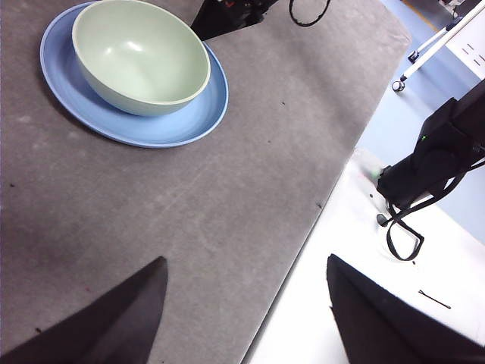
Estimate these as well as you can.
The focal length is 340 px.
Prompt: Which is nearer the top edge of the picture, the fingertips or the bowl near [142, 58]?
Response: the bowl near [142, 58]

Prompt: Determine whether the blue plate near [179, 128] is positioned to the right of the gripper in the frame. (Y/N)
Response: N

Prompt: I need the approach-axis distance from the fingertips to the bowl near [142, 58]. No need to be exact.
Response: 34 cm

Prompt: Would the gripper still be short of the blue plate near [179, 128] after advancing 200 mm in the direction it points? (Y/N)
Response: Y

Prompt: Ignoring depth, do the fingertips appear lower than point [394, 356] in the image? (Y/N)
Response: N

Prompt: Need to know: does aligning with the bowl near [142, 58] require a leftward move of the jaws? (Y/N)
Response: Y

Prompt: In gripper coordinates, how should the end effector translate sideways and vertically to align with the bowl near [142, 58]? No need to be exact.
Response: 13 cm left; 6 cm up

